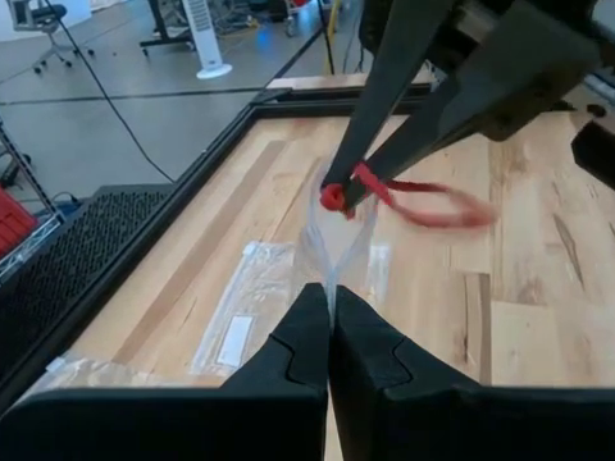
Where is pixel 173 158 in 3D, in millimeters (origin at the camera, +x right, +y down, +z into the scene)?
(-796, -428, 2428)

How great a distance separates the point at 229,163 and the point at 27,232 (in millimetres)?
891

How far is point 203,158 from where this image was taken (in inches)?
23.90

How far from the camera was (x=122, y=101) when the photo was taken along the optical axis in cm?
338.7

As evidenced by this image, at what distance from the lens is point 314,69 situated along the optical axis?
3190 millimetres

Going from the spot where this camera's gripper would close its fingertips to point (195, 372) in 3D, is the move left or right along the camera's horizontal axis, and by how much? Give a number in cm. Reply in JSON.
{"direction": "left", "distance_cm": 9.8}

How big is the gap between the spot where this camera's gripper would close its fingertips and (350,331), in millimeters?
32

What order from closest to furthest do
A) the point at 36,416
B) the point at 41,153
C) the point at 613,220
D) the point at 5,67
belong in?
the point at 36,416 → the point at 613,220 → the point at 41,153 → the point at 5,67

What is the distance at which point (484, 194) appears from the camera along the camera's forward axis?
0.462m

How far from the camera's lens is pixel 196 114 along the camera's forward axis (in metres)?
2.896

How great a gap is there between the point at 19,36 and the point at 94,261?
18.097 feet

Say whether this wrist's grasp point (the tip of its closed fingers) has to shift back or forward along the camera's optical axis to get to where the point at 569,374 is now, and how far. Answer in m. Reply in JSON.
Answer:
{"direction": "forward", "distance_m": 0.182}

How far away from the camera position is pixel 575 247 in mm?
382

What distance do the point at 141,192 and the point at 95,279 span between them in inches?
20.15

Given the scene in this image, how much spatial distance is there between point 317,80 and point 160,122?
93.86 inches

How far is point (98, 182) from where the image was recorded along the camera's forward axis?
235.3cm

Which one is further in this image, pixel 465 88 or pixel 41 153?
pixel 41 153

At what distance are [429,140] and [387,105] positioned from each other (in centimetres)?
1.7

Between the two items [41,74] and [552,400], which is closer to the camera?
[552,400]

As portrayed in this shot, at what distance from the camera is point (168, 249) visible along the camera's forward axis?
1.559 ft

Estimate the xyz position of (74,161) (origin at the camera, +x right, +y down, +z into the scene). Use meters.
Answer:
(-1.518, -0.447, 2.630)

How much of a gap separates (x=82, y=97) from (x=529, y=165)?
4.051 meters

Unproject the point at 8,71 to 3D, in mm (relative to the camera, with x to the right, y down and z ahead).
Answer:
(-3181, -1696, 4241)

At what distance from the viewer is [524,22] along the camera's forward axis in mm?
122

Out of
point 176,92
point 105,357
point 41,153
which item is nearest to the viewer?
point 105,357

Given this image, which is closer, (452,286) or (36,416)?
(36,416)

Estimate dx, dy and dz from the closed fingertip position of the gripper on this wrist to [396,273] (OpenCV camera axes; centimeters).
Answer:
(7.7, 2.0, 28.1)
